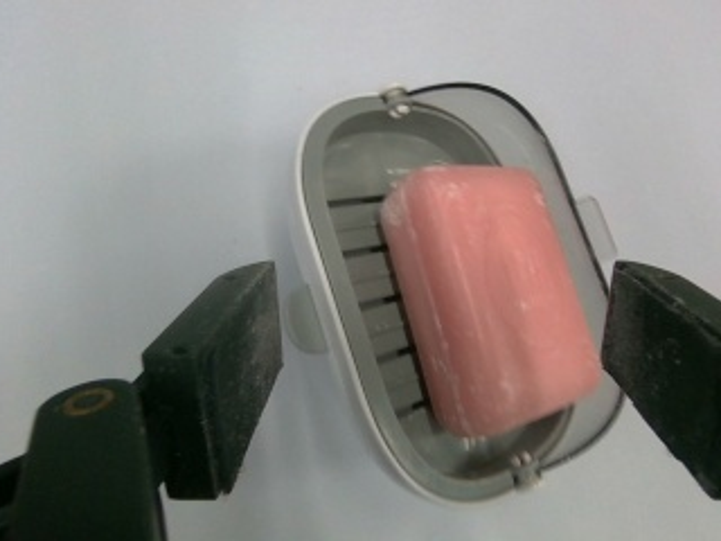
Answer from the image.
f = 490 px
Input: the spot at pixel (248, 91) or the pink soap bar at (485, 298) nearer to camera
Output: The pink soap bar at (485, 298).
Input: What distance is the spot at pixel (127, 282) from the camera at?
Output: 19.2 cm.
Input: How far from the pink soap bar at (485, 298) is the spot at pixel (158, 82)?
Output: 16.4 cm.
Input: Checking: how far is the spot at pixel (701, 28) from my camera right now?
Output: 22.2 cm.
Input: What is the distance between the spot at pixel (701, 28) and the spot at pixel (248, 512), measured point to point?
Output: 29.3 cm.
